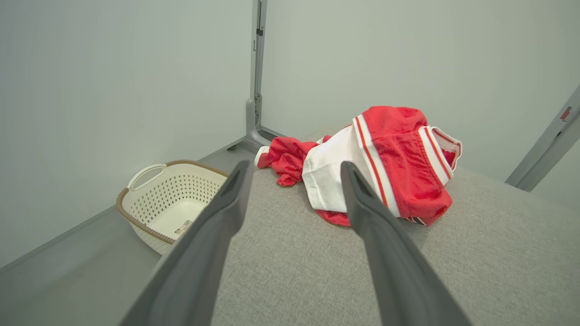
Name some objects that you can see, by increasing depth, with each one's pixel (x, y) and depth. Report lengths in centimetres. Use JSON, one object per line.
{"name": "red and white jacket", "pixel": [408, 162], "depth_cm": 25.1}
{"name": "white plastic laundry basket", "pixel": [160, 202], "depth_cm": 66.1}
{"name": "gray metal stand", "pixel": [253, 106], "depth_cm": 91.9}

